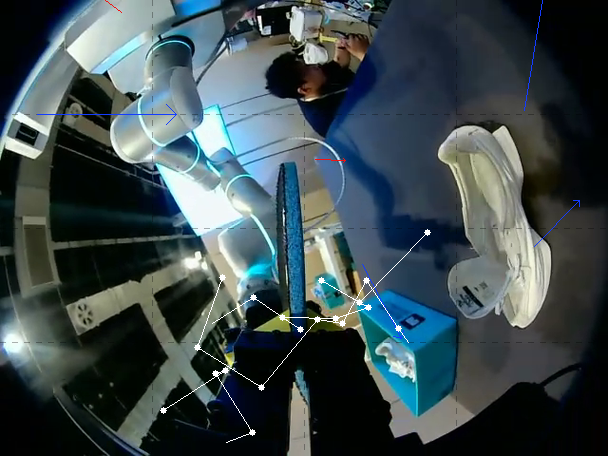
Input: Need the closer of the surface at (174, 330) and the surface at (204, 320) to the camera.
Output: the surface at (174, 330)
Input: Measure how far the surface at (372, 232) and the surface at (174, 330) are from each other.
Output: 18.7 ft
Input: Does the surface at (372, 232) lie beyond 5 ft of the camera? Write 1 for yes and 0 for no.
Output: 0
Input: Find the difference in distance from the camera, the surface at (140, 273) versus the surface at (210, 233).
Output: 5.6 ft
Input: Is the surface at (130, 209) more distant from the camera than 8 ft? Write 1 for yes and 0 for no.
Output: 1
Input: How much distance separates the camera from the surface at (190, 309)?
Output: 16.9 ft
